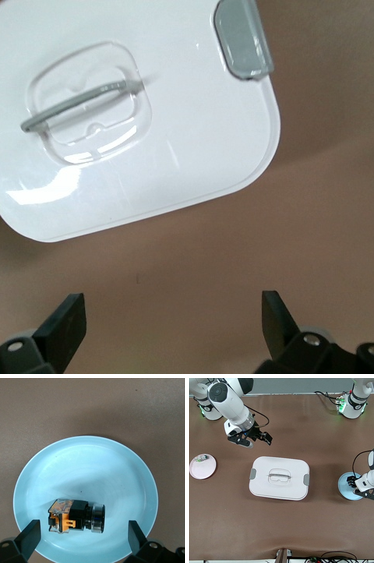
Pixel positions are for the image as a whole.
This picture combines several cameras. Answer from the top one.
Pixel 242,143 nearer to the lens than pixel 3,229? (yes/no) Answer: yes
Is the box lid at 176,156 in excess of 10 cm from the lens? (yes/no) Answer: yes
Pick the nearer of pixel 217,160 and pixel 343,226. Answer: pixel 217,160
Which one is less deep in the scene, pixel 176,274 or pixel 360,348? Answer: pixel 360,348
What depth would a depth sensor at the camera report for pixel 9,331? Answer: 63.6 cm
